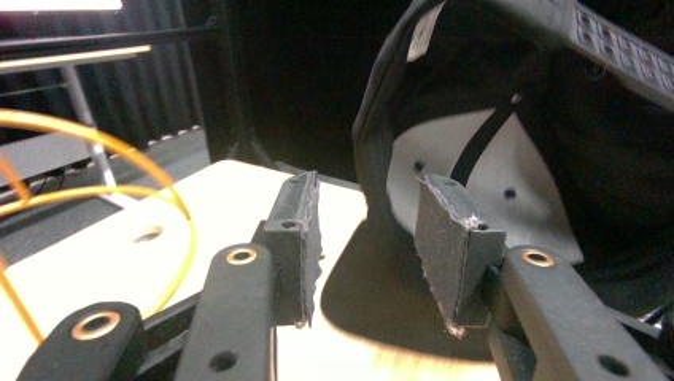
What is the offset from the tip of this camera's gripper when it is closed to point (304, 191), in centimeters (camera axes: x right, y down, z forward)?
(-1.9, -0.7, -1.9)

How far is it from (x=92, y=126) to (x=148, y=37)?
0.666 metres

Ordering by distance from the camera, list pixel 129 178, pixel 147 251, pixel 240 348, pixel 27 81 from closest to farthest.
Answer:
pixel 240 348 < pixel 147 251 < pixel 27 81 < pixel 129 178

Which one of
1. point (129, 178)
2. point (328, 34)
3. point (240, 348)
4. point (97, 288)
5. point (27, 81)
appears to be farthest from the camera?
point (129, 178)

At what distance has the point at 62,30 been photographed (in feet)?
5.704

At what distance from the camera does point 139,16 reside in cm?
206.3

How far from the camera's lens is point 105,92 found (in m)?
2.006

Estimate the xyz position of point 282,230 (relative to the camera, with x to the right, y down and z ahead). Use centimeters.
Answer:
(-1.2, 0.9, 7.5)

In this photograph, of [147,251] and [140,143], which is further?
[140,143]

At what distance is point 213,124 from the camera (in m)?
1.564

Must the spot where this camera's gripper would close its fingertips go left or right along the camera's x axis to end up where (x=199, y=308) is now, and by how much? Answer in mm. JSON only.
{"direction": "left", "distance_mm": 32}

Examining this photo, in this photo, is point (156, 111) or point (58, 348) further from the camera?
point (156, 111)

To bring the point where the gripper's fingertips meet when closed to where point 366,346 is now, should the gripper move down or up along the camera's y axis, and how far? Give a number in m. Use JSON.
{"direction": "down", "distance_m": 0.141}

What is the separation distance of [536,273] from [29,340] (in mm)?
452

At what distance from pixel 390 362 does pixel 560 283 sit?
28.8 cm

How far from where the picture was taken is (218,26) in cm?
135.0

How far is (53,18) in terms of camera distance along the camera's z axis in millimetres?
1691

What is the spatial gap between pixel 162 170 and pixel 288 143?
0.924 m

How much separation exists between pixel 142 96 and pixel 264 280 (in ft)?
8.329

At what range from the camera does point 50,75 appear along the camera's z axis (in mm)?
1614

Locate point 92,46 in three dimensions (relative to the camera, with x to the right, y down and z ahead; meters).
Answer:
(-0.741, -0.438, 1.037)

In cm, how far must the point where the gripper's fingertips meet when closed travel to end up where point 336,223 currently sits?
40.0

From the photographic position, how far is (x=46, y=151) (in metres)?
1.479

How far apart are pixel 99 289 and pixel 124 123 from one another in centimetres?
213.7

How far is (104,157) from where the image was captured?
5.388ft

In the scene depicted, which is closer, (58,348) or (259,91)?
(58,348)

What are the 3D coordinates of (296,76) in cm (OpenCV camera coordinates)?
(-17.1, -47.8, 144.5)
